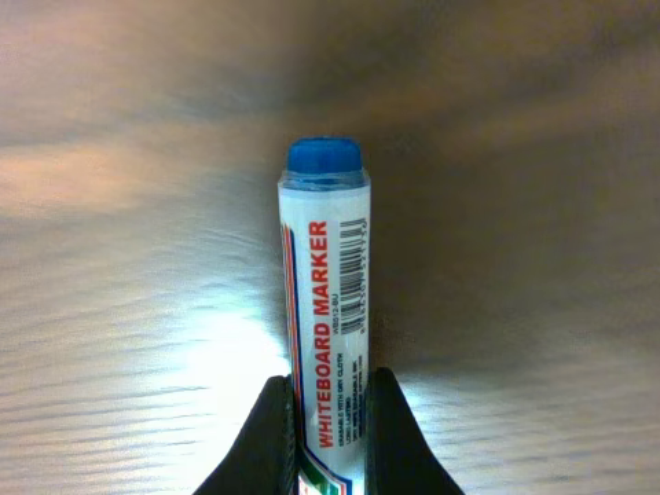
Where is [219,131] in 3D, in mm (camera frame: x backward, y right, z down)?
(-94, -23, -25)

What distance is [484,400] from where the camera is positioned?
0.103 meters

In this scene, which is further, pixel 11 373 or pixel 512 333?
pixel 11 373

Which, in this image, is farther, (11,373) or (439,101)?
(11,373)

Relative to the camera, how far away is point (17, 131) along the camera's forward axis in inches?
3.93

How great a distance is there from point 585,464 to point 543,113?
80 millimetres

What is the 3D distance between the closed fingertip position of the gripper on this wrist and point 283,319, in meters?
0.022

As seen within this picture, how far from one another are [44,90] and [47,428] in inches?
3.56

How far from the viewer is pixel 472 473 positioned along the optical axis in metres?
0.108

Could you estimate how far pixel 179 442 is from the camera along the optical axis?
0.118 m

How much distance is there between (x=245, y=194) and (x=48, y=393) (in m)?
0.080

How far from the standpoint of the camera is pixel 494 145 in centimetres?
8.8

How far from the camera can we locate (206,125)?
0.308ft

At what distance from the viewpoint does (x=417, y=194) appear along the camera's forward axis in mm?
92

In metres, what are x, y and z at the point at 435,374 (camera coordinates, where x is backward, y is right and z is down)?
(-0.103, 0.024, 0.029)

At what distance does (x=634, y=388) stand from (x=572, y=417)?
0.014 metres

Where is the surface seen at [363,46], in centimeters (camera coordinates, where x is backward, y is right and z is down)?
(-8.6, 0.6, -3.9)

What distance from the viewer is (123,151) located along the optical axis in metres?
0.098

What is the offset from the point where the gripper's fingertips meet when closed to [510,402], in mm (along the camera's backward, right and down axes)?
(-7, 43, 1)

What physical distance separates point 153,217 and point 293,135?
3.8cm

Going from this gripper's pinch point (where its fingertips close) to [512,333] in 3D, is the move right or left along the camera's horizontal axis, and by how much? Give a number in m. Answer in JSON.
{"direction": "right", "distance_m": 0.041}

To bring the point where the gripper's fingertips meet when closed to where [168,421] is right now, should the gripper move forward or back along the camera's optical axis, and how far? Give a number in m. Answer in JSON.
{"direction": "forward", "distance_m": 0.021}

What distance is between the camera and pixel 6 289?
0.112 meters

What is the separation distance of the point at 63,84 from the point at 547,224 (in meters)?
0.107
